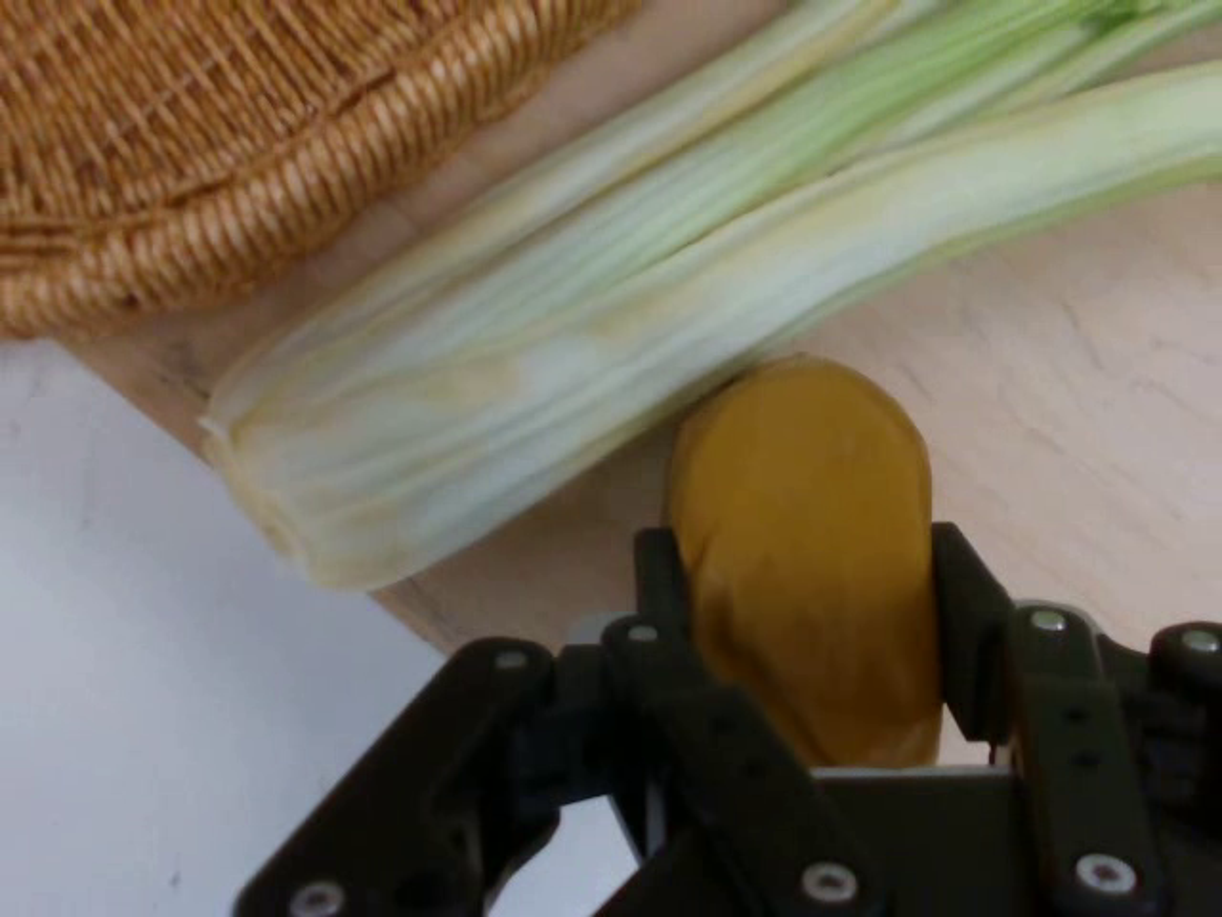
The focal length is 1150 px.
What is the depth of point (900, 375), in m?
0.248
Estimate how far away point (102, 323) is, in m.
0.237
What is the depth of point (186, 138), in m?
0.249
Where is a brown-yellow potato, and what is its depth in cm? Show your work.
Location: (802, 554)
Edges: (685, 571), (931, 558)
Size in pixels = sqrt((931 - 685)^2 + (571 - 558)^2) = 246 px
Physical size ≈ 3.8 cm
Distance = focal length * physical size / size in pixels = 1150 * 3.8 / 246 = 17.8 cm
